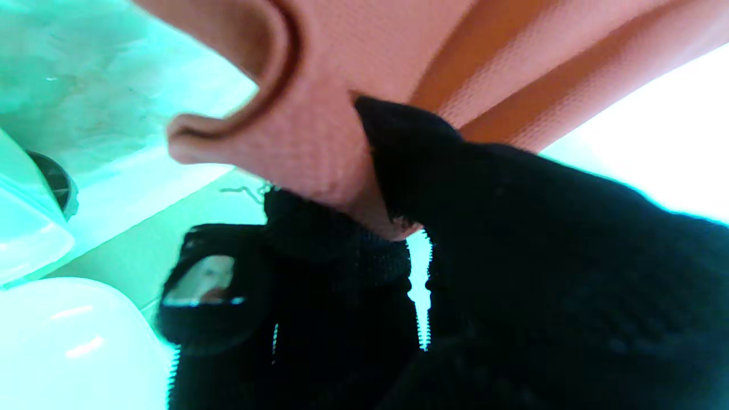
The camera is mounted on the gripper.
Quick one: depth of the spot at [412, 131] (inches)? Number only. 3.1
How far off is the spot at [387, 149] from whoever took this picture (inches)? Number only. 3.2
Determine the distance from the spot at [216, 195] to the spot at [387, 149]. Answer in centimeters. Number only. 23.4
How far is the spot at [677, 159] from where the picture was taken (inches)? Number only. 17.1
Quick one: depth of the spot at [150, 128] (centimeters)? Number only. 22.2
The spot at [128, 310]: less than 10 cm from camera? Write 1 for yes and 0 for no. 0
